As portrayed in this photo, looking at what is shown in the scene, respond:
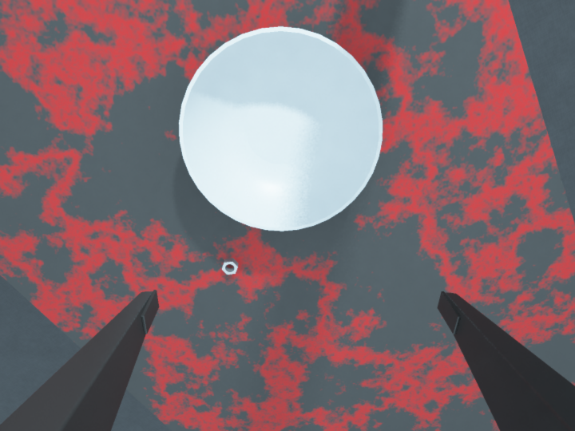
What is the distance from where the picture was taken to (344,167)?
35.6cm

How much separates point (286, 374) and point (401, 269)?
8.41 inches

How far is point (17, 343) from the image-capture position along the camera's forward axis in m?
1.308

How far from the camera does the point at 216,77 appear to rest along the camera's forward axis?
315mm

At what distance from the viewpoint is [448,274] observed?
1.436ft

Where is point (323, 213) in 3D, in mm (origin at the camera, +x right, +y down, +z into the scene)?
(34, -2, 351)

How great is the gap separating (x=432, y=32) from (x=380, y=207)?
0.568ft

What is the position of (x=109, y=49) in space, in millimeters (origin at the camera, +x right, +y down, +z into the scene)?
(-160, -150, 331)

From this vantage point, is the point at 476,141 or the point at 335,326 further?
the point at 335,326

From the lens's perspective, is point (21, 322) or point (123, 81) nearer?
point (123, 81)

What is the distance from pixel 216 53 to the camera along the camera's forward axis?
0.286m

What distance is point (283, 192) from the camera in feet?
1.225

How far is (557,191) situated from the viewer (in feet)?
1.304

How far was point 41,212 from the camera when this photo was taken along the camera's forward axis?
0.393 m

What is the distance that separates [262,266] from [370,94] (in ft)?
0.735

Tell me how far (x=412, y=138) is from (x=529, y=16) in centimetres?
84.5

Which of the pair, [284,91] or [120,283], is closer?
[284,91]
